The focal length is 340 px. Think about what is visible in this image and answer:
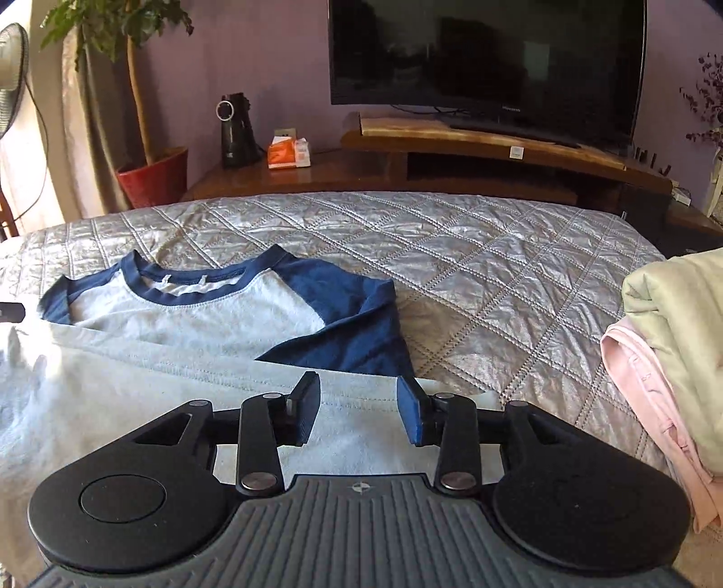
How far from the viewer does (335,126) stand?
1.136 metres

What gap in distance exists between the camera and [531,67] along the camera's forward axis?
0.736 metres

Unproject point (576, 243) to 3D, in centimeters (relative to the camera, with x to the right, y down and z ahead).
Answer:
(25.3, -7.1, 33.5)

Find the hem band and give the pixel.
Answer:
[253,380]

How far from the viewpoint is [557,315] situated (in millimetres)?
242

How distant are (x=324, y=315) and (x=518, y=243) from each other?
0.739 feet

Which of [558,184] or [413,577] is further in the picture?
[558,184]

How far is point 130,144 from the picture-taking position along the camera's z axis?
39.10 inches

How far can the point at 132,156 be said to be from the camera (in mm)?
1016

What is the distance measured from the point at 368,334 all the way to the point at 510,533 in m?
0.164

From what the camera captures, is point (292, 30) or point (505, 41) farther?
point (292, 30)

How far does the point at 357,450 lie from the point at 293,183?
0.810m

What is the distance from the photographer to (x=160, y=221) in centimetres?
38.0

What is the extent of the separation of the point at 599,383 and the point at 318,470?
19.1cm

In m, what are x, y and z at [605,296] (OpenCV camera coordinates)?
(0.231, -0.008, 0.259)

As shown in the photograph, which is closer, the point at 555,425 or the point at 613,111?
the point at 555,425

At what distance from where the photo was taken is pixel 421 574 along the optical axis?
0.118 feet

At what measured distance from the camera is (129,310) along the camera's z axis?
24.5cm
